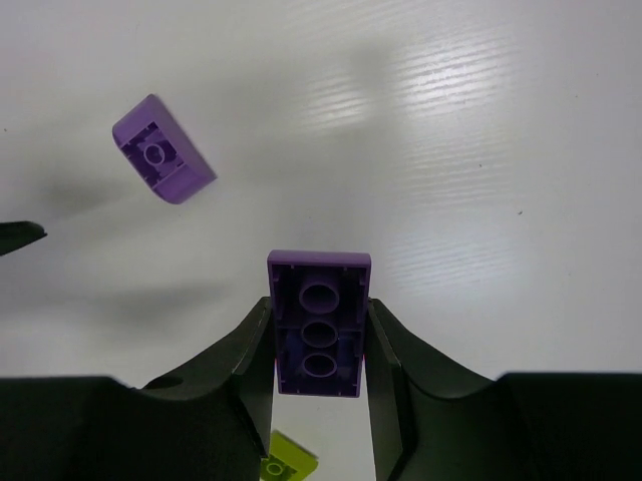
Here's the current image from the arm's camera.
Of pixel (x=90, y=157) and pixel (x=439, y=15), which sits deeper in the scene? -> pixel (x=90, y=157)
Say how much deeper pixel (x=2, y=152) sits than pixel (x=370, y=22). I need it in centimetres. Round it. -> 5 centimeters
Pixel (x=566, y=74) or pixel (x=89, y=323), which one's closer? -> pixel (x=566, y=74)
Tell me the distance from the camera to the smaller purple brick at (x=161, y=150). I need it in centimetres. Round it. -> 24 centimeters
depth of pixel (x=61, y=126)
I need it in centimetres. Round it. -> 26 centimeters
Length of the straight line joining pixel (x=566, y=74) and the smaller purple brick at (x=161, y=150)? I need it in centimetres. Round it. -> 24 centimeters
